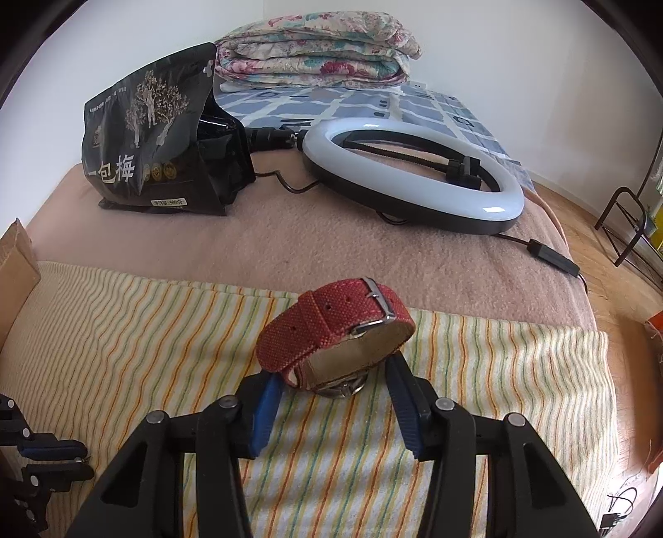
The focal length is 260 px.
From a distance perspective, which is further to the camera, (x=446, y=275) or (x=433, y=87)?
(x=433, y=87)

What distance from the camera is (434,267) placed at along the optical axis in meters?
0.17

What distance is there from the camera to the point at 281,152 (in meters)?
0.27

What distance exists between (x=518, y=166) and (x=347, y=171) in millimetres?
396

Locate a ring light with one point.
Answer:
(414,178)

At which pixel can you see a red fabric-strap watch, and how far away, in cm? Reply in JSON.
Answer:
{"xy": [332, 319], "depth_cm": 7.8}

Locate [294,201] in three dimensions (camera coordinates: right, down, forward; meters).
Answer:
(-0.033, -0.073, 0.207)

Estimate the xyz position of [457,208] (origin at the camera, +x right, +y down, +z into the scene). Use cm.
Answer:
(9.0, -5.7, 16.3)

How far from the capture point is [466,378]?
0.380 ft

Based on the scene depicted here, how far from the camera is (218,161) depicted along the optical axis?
0.17 meters

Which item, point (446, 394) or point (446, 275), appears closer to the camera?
point (446, 394)

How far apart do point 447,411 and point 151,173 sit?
262 mm

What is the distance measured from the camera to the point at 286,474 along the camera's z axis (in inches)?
3.46

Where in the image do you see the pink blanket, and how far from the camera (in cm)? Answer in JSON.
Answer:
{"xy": [332, 248], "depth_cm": 17.4}

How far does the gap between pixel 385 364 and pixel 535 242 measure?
192 mm

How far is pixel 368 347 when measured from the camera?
11.4 centimetres

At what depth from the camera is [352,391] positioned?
0.11 m

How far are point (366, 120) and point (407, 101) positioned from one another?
46.3 cm

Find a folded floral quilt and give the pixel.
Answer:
[319,46]

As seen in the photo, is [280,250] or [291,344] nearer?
[291,344]

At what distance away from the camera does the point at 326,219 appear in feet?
0.64
